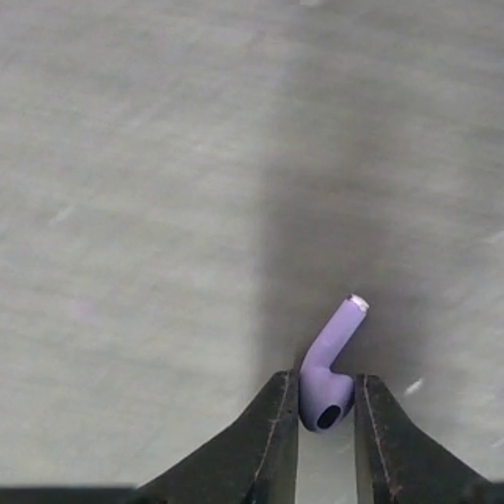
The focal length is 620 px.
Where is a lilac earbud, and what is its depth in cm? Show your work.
Position in the image: (324, 391)
Edge pixels: (319, 430), (339, 306)
Apparent span = sqrt((339 - 319)^2 + (430 - 306)^2) = 126 px
Physical span: about 3.1 cm
Distance from the camera = focal length * physical span / apparent span = 620 * 3.1 / 126 = 15.3 cm
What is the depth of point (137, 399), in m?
0.158
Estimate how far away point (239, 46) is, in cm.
13.1
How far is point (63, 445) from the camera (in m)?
0.163
